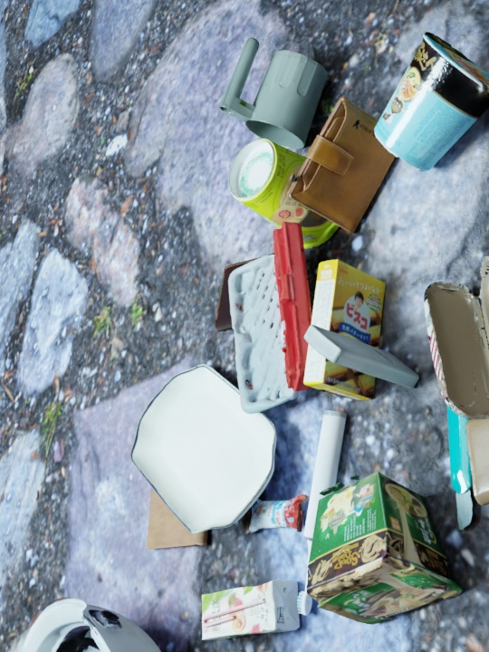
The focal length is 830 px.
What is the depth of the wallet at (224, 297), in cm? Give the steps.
Edges: (240, 261), (216, 330)
Actual span ≈ 9.6 cm
Span in pixels = sqrt((240 - 216)^2 + (330 - 261)^2) = 73 px
Distance = focal length * actual span / span in pixels = 830 * 9.6 / 73 = 109.2 cm
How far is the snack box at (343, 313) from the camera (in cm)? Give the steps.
Edges: (352, 266), (338, 395)
Actual span ≈ 14.3 cm
Span in pixels = sqrt((352 - 338)^2 + (395 - 266)^2) = 130 px
Distance = focal length * actual span / span in pixels = 830 * 14.3 / 130 = 91.3 cm
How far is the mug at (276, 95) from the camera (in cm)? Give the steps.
Edges: (231, 78), (315, 114)
Actual span ≈ 12.0 cm
Span in pixels = sqrt((315 - 231)^2 + (114 - 78)^2) = 91 px
Distance = focal length * actual span / span in pixels = 830 * 12.0 / 91 = 109.5 cm
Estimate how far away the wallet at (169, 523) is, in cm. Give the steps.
Edges: (147, 532), (209, 532)
Actual span ≈ 8.0 cm
Span in pixels = 209 - 147 = 62 px
Distance = focal length * actual span / span in pixels = 830 * 8.0 / 62 = 107.1 cm
